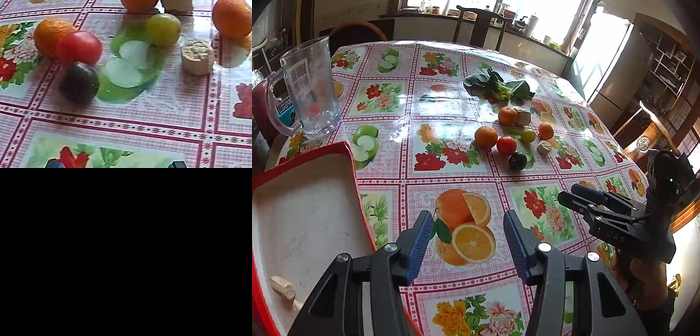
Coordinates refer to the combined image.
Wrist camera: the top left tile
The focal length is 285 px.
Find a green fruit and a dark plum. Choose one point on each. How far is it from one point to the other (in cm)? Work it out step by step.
Green fruit: at (162, 28), depth ~ 20.3 cm
Dark plum: at (78, 82), depth ~ 18.3 cm
Gap in the image plane ~ 7.1 cm
Depth gap = 20.3 - 18.3 = 2.0 cm
Distance = sqrt(gap in the image plane**2 + depth gap**2) = sqrt(7.1**2 + 2.0**2) = 7.4 cm
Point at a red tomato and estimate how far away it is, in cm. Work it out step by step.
Location: (78, 47)
Edges: (57, 46), (102, 48)
Apparent size = sqrt((102 - 57)**2 + (48 - 46)**2) = 45 px
Physical size ~ 3.4 cm
Depth = focal length * physical size / apparent size = 285 * 3.4 / 45 = 21.5 cm
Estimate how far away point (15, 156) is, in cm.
18.0
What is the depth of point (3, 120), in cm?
20.2
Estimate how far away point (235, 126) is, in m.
0.16
